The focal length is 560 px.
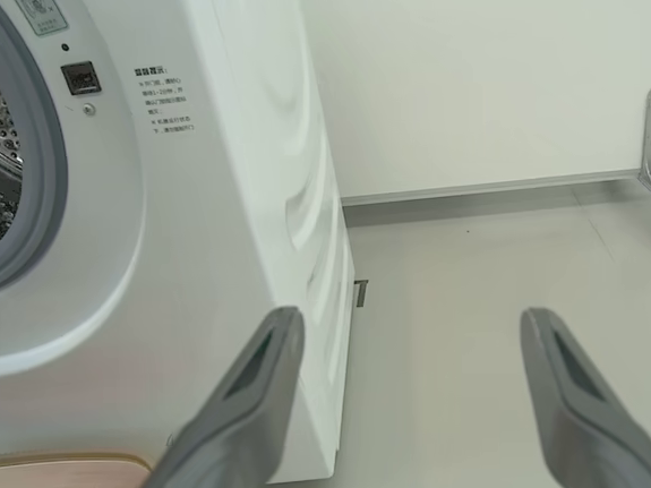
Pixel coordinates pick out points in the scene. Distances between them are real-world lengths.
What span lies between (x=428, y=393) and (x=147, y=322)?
38.3 centimetres

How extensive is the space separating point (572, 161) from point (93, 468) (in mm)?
910

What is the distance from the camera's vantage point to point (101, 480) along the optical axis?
0.539 meters

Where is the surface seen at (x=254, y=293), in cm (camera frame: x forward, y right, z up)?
(47.1, -5.9, -4.1)

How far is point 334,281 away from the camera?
0.775 metres

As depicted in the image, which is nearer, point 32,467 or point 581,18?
point 32,467

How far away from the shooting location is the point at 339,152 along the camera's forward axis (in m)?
1.053

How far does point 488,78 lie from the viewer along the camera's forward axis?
0.957 meters

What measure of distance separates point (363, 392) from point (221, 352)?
29.5cm

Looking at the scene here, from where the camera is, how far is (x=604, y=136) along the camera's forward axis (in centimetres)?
98.4

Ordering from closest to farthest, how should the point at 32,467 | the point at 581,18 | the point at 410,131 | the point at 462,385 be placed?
1. the point at 32,467
2. the point at 462,385
3. the point at 581,18
4. the point at 410,131

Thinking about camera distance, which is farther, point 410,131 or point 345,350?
point 410,131

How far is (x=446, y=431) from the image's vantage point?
2.127 ft

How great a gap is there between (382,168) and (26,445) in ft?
2.374

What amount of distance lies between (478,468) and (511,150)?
623 millimetres

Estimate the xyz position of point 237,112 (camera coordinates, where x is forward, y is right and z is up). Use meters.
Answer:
(0.431, -0.063, 0.095)

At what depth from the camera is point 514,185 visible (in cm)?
105.3

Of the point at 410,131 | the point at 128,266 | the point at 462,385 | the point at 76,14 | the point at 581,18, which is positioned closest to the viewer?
the point at 76,14

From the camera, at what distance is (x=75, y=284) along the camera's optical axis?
19.66 inches

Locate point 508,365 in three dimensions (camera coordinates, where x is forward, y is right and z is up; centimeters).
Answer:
(72.9, 24.9, -16.3)

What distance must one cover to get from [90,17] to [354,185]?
72.2 cm

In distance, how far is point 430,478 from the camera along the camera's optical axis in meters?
0.592

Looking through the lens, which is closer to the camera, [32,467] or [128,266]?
[128,266]
